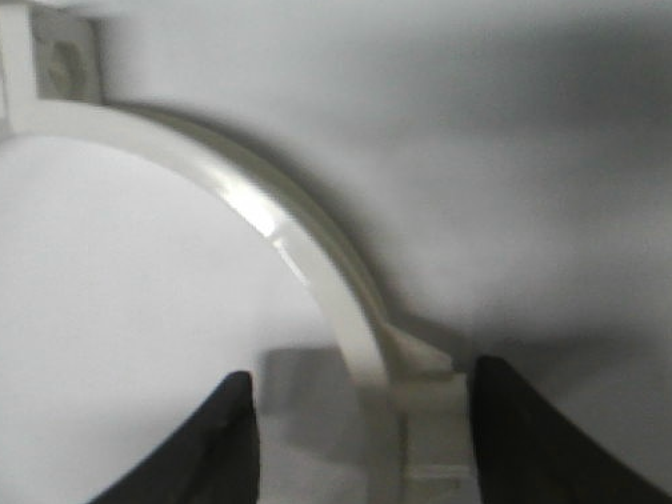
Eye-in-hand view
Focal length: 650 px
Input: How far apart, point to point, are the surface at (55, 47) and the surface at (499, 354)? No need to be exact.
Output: 0.09 metres
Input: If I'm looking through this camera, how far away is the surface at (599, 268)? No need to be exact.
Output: 0.11 metres
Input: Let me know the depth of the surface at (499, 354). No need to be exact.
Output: 0.12 metres
